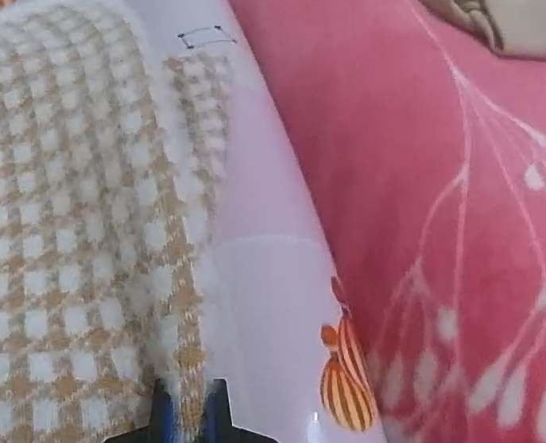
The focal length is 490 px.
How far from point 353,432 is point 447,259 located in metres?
0.074

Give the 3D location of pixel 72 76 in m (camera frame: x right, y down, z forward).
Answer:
(-0.072, -0.056, 0.167)

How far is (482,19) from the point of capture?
0.287 metres

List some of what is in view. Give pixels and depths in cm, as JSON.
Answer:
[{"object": "red floral blanket", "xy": [543, 276], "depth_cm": 16.4}]

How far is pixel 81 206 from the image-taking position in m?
0.138

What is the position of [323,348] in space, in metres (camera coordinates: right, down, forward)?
(0.018, 0.042, 0.161)

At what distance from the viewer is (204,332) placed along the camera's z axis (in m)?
0.112

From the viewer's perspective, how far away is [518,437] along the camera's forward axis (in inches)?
5.24

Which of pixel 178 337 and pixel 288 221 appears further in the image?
pixel 288 221

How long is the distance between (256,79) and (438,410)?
0.176m

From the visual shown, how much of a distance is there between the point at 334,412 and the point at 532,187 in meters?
0.130

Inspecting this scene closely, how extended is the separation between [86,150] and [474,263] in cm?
14.2

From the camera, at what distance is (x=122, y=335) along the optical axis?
11.8cm

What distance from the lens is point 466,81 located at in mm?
242

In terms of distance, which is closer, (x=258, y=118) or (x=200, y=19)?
(x=258, y=118)

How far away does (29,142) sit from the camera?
0.151 metres

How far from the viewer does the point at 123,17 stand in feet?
0.621

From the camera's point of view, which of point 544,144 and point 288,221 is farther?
point 544,144
